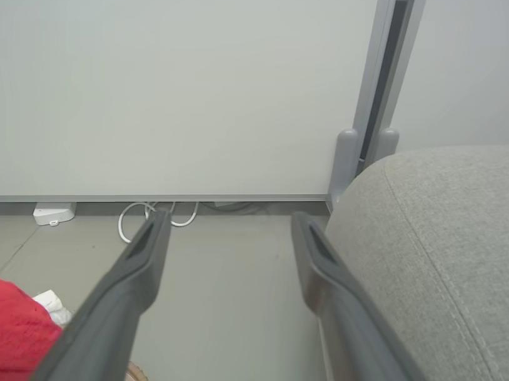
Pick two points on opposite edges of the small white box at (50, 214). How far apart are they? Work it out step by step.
True span ≈ 10.1 cm
Edges: (33, 214), (74, 214)
Apparent span = 74 - 33 = 41 px
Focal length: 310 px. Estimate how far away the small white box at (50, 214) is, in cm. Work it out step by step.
Depth = focal length × true span / apparent span = 310 × 10.1 / 41 = 76.4 cm
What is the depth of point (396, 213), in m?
0.269
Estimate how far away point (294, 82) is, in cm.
56.0
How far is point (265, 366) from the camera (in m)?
0.486
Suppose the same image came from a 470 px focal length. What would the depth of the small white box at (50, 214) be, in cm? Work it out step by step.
Depth = focal length × true span / apparent span = 470 × 10.1 / 41 = 115.8 cm
